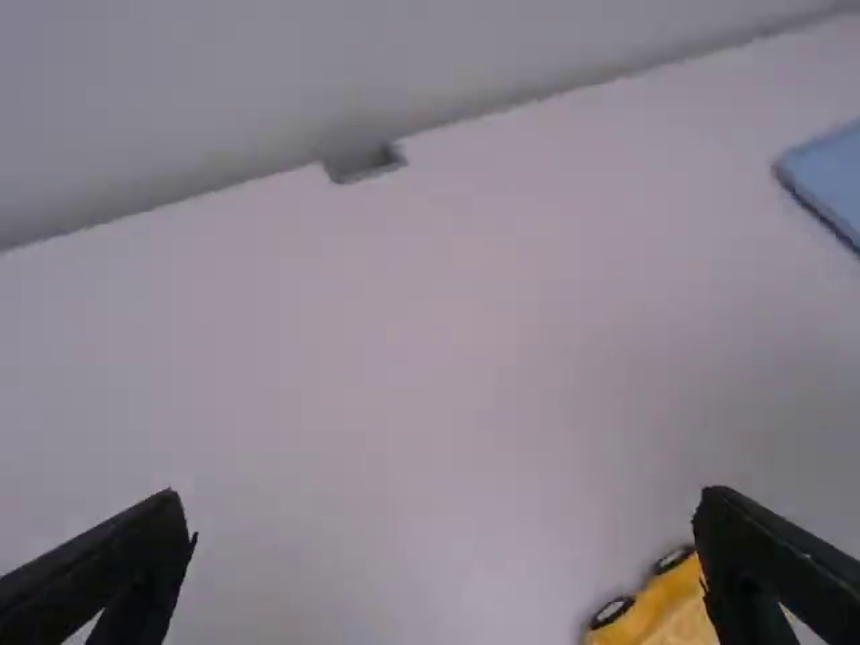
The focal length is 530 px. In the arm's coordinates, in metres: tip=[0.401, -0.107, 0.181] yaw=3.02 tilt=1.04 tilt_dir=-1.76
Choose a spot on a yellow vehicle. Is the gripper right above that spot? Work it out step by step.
Yellow vehicle: at (645, 617)
Going straight down, the gripper lands at: (398, 617)
Gap right in the picture ≈ 0.124 m
Gap up in the picture ≈ -0.002 m
Picture right, in the arm's axes = (cos(yaw), sin(yaw)) = (cos(3.02), sin(3.02)) = (-0.993, 0.121)
Picture up, in the arm's axes = (-sin(yaw), cos(yaw)) = (-0.121, -0.993)
Move = gap right × picture right + gap up × picture up = 0.124 × (-0.993, 0.121) + (-0.002) × (-0.121, -0.993) = (-0.123, 0.017) m
New position = tip + move = (0.401, -0.107) + (-0.123, 0.017) = (0.278, -0.090) m
Length of the move = √((-0.123)² + 0.017²) = 0.124 m
Lined up (within 0.02 m)? 0.124 ≥ 0.02, so no
